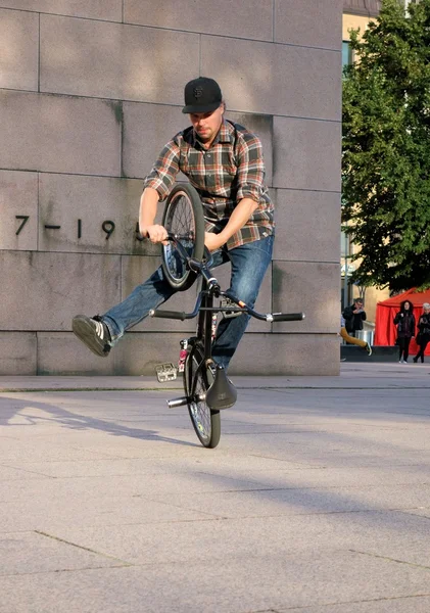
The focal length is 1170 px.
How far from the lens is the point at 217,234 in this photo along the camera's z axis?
6.77 meters

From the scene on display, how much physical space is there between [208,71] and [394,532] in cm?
1291

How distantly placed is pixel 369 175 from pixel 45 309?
25.6 m

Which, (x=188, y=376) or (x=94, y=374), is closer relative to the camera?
(x=188, y=376)

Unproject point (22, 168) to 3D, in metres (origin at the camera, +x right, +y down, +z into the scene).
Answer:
(-2.50, -1.80, 15.27)

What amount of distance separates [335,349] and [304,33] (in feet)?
15.2

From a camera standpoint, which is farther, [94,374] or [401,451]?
[94,374]

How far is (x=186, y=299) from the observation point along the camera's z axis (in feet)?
53.1

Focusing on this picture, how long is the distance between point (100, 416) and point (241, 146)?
10.6 ft

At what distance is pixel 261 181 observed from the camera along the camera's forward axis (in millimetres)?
6828

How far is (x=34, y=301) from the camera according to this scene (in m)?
15.3

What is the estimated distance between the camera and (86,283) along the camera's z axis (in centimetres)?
1562

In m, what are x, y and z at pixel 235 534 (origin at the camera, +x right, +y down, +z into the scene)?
(0.07, 0.80, 4.12)

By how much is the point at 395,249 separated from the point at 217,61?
79.0ft

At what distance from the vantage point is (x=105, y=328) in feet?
21.2

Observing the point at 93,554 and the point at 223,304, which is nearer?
the point at 93,554

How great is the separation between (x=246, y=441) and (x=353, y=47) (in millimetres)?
35468

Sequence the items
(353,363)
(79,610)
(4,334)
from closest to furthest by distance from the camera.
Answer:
(79,610) → (4,334) → (353,363)

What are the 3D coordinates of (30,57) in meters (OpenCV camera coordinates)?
(-2.41, -3.24, 15.27)

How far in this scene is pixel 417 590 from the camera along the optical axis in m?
3.30

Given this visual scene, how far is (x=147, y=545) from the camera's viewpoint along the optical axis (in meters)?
3.91

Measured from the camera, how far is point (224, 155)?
269 inches

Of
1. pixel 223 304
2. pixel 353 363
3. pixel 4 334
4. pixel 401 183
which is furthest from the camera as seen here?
pixel 401 183
